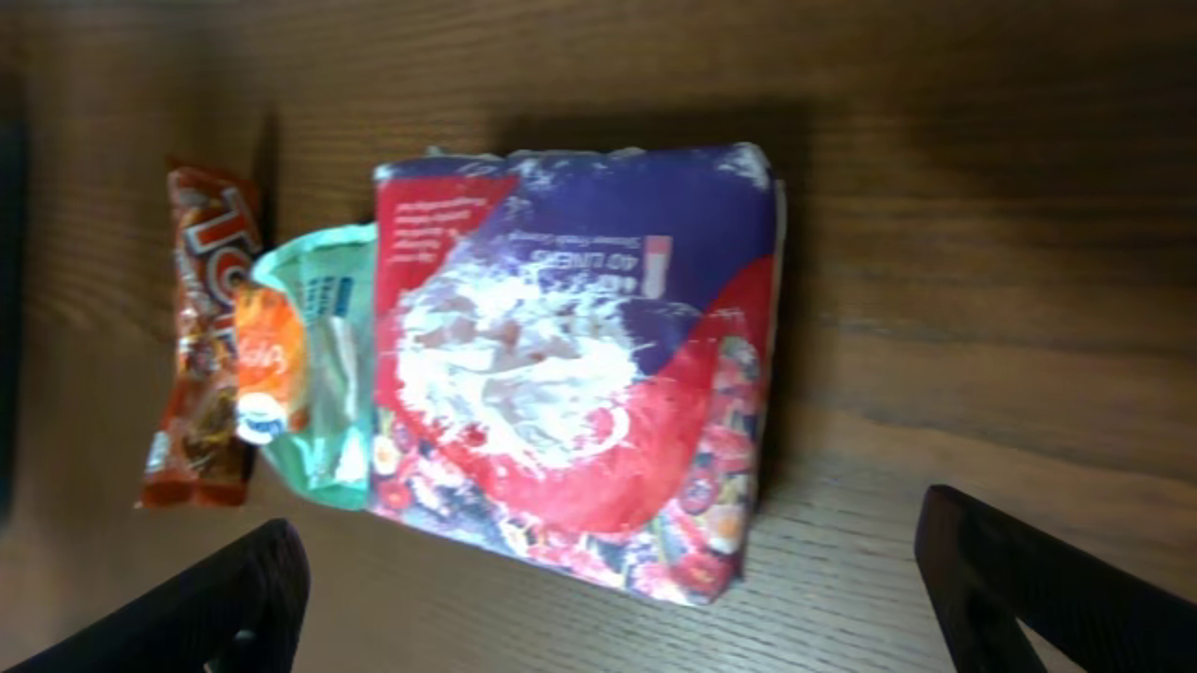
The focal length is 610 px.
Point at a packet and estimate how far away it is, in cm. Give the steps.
Location: (197, 464)
Edge pixels: (193, 501), (223, 173)
Apparent size = √((223 - 193)² + (501 - 173)²) = 329 px
Actual size ≈ 16.2 cm
Depth = focal length × actual size / apparent size = 610 × 16.2 / 329 = 30.0 cm
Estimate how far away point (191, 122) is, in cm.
34.8
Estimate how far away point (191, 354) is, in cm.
29.3
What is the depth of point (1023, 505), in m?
0.165
